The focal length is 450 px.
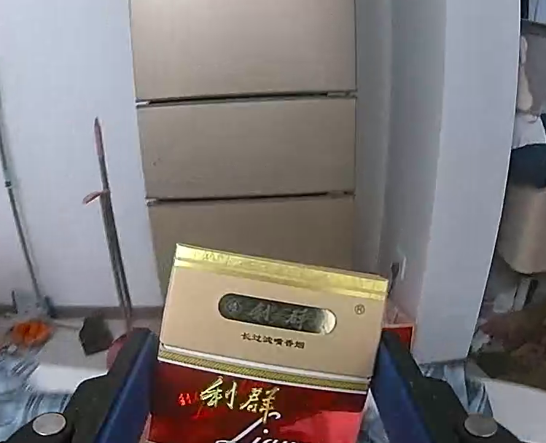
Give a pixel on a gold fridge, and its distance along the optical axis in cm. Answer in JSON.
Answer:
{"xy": [243, 26], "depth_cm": 95.0}

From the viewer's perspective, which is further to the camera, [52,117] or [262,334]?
[52,117]

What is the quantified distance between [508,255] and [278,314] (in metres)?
1.503

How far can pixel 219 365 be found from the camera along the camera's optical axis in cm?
10.5

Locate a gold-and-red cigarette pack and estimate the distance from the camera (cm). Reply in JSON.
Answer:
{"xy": [253, 405], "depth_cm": 10.4}

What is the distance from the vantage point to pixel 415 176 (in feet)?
4.503

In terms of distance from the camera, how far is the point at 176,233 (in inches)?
44.82

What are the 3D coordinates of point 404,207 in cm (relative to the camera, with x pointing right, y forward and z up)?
(44.4, 147.5, 4.8)

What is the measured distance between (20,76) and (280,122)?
1077 millimetres

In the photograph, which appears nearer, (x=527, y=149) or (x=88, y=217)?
(x=527, y=149)

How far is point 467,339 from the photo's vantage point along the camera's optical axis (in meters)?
1.449

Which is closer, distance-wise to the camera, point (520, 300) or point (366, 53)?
point (366, 53)

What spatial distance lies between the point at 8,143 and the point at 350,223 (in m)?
1.318

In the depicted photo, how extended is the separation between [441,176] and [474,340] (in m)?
0.835

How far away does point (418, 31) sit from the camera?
121.9 cm

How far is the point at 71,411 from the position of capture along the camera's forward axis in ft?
0.258

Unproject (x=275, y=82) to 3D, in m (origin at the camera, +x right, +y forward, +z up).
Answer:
(0.006, 1.004, 0.321)

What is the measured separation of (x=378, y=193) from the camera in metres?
1.698

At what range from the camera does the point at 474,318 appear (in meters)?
1.408
